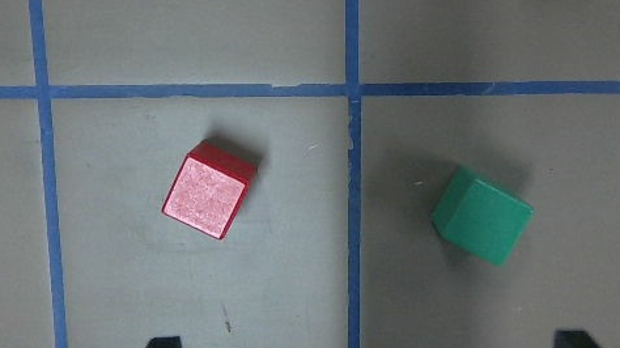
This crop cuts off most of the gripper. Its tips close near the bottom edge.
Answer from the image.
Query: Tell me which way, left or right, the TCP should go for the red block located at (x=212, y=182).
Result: Left.
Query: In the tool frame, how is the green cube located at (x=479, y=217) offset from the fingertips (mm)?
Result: Right 101 millimeters, then down 35 millimeters, then forward 267 millimeters.
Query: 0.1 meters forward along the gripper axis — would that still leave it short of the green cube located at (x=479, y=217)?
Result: Yes.
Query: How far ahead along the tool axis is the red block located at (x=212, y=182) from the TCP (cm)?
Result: 26.3 centimeters.
